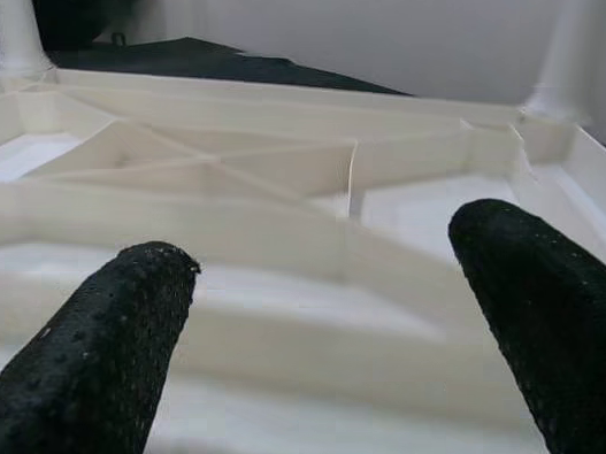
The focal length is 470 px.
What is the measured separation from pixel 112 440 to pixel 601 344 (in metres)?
0.069

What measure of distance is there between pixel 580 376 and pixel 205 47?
818 mm

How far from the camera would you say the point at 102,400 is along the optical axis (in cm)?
6.5

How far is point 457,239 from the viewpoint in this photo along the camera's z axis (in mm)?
103

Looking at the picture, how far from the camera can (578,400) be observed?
65 millimetres

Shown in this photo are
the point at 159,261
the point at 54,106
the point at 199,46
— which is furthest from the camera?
the point at 199,46

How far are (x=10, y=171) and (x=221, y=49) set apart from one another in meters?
0.537

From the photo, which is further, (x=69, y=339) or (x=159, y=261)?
(x=159, y=261)

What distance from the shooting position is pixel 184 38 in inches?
31.16

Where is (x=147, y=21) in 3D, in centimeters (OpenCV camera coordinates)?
(-27.9, -37.0, 82.0)

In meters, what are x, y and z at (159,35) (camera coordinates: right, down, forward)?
(-0.257, -0.343, 0.816)

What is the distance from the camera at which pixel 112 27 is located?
0.814 metres

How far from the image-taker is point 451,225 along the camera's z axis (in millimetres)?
107

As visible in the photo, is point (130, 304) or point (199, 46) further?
point (199, 46)

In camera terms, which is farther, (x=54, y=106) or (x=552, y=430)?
(x=54, y=106)

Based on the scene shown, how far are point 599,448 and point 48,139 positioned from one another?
389mm

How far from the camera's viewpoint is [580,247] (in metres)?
0.078

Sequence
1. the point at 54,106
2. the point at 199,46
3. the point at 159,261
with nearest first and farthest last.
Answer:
the point at 159,261, the point at 54,106, the point at 199,46

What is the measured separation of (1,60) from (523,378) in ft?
1.390

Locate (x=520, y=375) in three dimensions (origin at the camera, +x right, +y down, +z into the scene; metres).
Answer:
(0.037, 0.025, 0.079)

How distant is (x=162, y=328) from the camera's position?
82mm

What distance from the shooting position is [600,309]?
64 millimetres
